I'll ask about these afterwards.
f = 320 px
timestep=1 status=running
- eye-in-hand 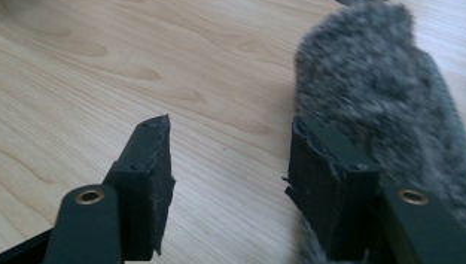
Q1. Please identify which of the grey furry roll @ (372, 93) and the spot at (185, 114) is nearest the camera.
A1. grey furry roll @ (372, 93)

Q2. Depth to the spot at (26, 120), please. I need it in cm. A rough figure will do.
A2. 20

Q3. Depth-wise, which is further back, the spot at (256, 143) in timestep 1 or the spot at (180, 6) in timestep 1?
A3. spot at (180, 6) in timestep 1

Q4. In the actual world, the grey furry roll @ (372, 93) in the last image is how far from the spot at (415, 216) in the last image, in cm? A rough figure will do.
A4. 9

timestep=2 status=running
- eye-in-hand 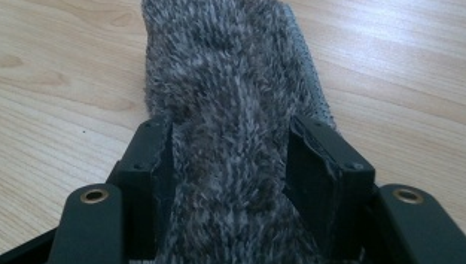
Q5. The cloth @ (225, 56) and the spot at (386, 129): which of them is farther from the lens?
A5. spot at (386, 129)

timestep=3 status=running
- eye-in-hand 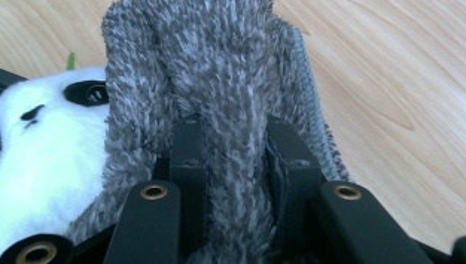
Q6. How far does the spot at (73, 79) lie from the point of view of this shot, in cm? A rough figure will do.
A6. 12

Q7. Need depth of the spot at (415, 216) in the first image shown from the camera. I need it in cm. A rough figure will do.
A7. 7

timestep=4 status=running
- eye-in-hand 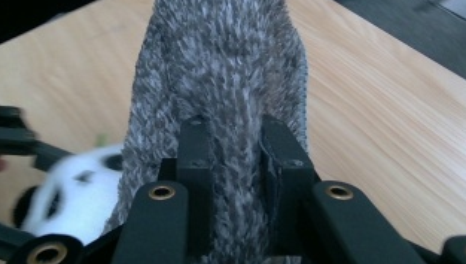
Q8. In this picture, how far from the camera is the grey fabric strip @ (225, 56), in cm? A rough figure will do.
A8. 9

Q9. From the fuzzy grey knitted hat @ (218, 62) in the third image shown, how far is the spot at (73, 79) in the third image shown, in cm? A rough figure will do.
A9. 7

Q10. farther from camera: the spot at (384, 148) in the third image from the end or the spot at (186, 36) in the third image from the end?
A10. spot at (384, 148) in the third image from the end

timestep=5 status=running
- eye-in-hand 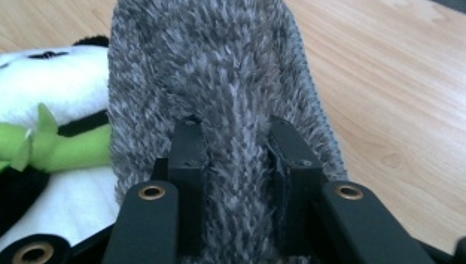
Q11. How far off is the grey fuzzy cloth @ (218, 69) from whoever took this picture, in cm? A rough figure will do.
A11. 9

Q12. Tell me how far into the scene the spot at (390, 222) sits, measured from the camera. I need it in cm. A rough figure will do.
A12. 6

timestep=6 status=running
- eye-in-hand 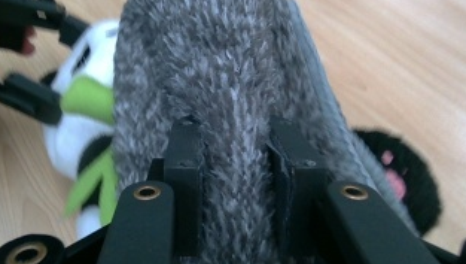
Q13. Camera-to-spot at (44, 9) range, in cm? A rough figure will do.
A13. 20

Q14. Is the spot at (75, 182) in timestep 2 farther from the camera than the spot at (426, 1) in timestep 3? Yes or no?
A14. no

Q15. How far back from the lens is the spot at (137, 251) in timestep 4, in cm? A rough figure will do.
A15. 5

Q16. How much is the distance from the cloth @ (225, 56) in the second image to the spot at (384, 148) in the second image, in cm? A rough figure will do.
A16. 10

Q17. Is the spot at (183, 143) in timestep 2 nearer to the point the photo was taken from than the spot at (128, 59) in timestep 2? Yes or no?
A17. yes

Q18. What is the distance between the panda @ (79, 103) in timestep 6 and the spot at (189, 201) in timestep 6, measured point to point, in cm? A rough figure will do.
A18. 8

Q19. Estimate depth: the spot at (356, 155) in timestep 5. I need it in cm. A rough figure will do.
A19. 26

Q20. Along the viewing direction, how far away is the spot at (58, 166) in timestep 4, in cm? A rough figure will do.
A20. 20

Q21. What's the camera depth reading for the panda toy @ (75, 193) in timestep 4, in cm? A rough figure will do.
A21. 18

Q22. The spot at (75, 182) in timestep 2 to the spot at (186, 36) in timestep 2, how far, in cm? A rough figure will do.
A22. 9

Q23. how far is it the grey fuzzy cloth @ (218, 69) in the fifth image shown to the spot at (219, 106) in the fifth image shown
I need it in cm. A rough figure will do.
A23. 1

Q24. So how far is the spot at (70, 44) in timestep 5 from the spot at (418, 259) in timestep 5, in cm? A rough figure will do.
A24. 37

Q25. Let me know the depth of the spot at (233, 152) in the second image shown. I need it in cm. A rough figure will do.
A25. 8

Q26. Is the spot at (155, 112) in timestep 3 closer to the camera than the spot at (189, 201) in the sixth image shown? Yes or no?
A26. no

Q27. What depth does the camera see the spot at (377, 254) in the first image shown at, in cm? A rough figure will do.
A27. 7

